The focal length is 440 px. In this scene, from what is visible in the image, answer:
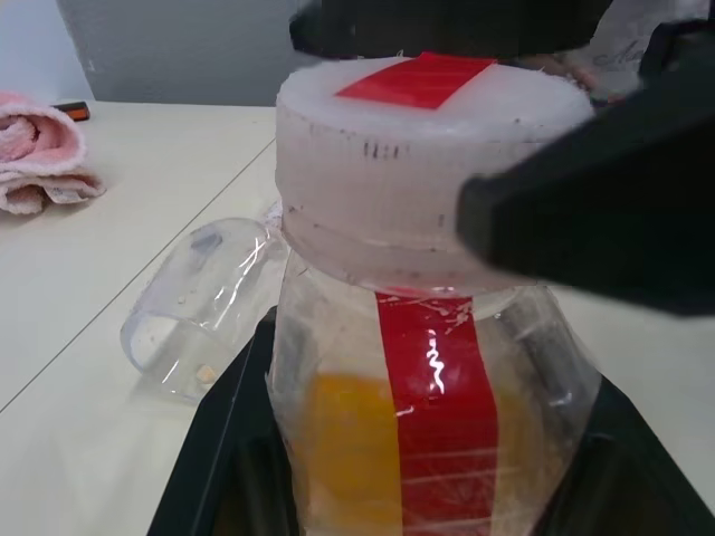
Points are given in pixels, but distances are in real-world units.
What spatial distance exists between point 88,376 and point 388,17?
24.0 centimetres

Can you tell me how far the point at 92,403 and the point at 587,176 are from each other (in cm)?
25.0

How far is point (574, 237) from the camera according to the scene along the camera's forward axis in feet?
0.179

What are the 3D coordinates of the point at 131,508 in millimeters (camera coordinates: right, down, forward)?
(-94, 100, 180)

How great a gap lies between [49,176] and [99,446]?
10.85 inches

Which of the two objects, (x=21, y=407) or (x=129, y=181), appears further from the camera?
(x=129, y=181)

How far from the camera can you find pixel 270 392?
0.065 m

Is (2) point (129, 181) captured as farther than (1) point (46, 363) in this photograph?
Yes

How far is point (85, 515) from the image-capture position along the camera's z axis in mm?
179

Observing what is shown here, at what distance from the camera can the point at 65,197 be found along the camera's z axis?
382mm

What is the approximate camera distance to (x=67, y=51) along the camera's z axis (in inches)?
27.76

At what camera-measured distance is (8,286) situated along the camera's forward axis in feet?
1.001

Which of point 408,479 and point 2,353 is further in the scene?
point 2,353

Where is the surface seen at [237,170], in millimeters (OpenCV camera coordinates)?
(-124, -99, 450)

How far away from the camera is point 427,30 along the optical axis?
8.9cm

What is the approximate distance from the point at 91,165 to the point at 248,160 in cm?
17.3

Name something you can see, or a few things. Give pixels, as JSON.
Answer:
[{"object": "orange drink", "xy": [348, 448]}, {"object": "wine glass", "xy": [201, 302]}]

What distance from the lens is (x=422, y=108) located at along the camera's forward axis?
0.201 ft
